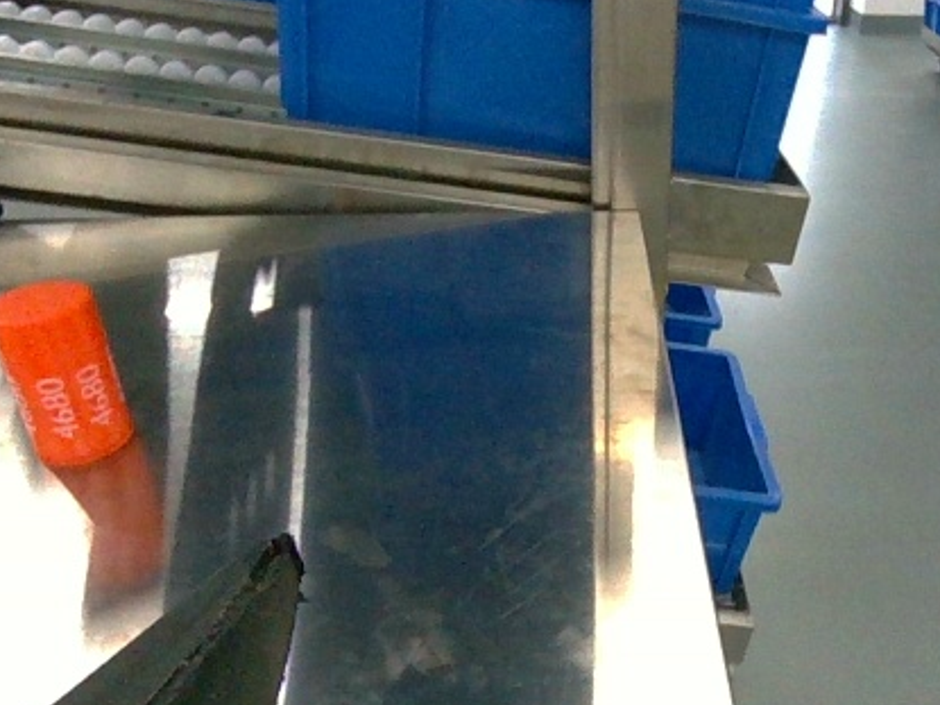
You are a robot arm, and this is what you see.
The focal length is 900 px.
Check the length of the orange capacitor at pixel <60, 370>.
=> Roughly 0.094m.
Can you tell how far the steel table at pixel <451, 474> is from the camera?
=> Roughly 0.447m.
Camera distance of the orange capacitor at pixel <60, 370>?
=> Roughly 0.426m.
